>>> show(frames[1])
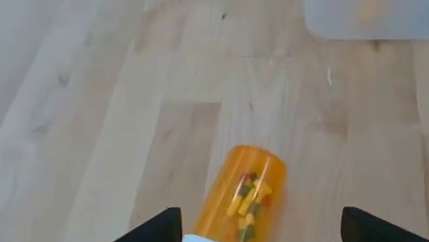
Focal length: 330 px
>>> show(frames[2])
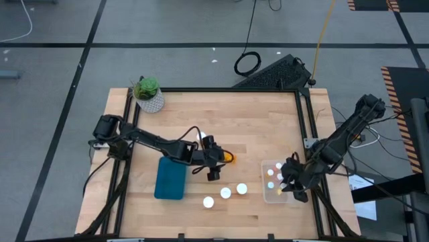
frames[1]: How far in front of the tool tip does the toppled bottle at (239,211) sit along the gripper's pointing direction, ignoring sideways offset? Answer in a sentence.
The fingertips would draw even with the toppled bottle at (239,211) after a forward move of 6.2 cm.

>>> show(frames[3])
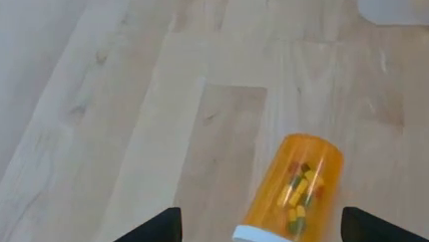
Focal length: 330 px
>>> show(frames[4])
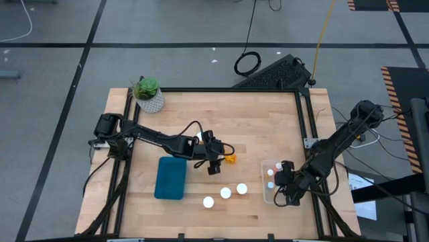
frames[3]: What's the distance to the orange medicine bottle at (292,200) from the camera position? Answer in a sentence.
Along the camera's viewing axis, the orange medicine bottle at (292,200) is 17.0 cm out.

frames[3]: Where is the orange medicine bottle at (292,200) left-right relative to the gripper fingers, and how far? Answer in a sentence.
The sideways correction needed to align the end effector with the orange medicine bottle at (292,200) is 2.0 cm to the right.

